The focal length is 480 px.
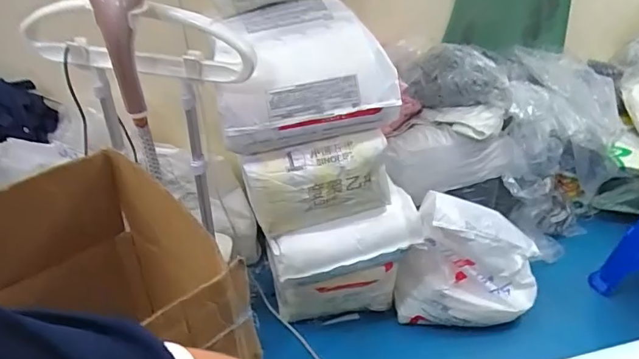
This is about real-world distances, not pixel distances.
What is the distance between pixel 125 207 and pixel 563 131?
1212 mm

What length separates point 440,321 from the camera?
128.0 cm

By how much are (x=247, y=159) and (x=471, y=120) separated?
61.6cm

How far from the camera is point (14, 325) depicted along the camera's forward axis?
23.4 cm

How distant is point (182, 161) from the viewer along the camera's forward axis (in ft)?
4.36

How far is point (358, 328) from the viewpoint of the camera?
1.37 metres

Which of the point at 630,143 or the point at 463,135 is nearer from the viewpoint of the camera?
the point at 463,135

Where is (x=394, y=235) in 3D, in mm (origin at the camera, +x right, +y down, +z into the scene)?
(180, 134, 1165)

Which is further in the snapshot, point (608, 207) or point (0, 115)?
point (608, 207)

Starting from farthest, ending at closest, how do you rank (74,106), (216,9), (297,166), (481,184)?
(481,184) → (74,106) → (216,9) → (297,166)

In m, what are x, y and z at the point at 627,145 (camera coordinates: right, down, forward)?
(1.003, -0.110, 1.573)

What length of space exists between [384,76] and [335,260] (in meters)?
0.43

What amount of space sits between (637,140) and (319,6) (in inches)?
48.77

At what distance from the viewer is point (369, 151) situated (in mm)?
1066

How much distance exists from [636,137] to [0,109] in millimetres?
1854

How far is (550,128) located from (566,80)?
252mm

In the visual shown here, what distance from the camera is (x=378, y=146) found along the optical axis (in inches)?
42.07

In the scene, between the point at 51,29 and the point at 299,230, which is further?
the point at 299,230

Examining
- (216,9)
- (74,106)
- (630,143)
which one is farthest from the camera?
(630,143)

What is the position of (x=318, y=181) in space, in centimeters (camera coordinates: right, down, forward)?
(-0.2, 0.3, 101.6)

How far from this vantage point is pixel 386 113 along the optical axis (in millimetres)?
1013

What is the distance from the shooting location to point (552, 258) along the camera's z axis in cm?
152.4

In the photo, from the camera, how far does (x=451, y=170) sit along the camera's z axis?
4.214 feet
